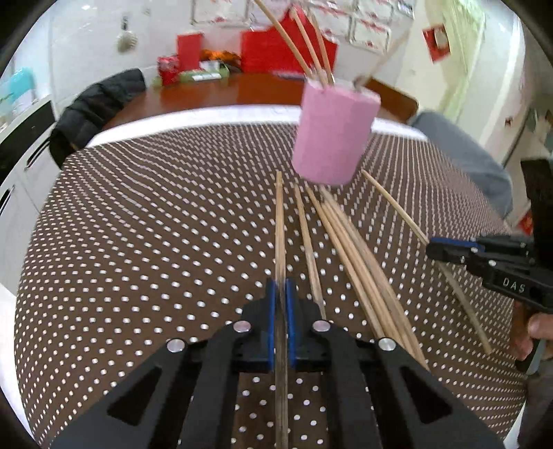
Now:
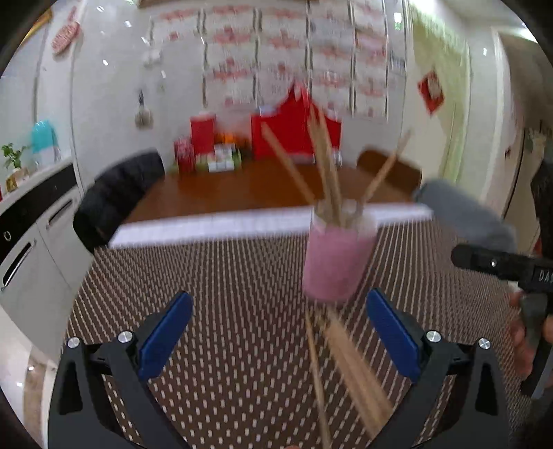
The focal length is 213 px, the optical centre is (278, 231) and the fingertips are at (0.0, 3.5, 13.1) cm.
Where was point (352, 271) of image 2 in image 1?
[349, 140]
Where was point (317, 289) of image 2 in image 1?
[310, 164]
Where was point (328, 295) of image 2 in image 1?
[321, 175]
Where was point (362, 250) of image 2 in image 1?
[362, 114]
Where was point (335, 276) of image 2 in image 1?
[331, 145]
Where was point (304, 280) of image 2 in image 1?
[295, 159]
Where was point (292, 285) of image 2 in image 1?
[282, 162]
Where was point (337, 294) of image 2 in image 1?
[332, 172]
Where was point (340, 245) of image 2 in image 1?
[338, 102]
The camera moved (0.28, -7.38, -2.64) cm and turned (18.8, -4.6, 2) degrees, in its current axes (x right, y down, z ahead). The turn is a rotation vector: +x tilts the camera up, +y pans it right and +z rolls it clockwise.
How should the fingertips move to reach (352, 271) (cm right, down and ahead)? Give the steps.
Same point in image 1: (349, 140)
Lens distortion: too large to triangulate
Depth by eye ≈ 23.2 cm
Right of the camera ≈ 8.5 cm
Down from the camera ≈ 4.7 cm
Offset = (right, down, depth) − fingertips = (8.5, 4.7, 23.2) − (0.0, 3.5, 13.1) = (8.5, 1.2, 10.1) cm
Between the fingers? no
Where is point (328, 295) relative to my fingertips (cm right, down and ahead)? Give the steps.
Same point in image 1: (321, 175)
Lens distortion: too large to triangulate
Depth by eye ≈ 25.5 cm
Right of the camera ≈ 6.4 cm
Down from the camera ≈ 8.1 cm
Offset = (right, down, depth) − fingertips = (6.4, 8.1, 25.5) − (0.0, 3.5, 13.1) = (6.4, 4.6, 12.4) cm
Between the fingers? no
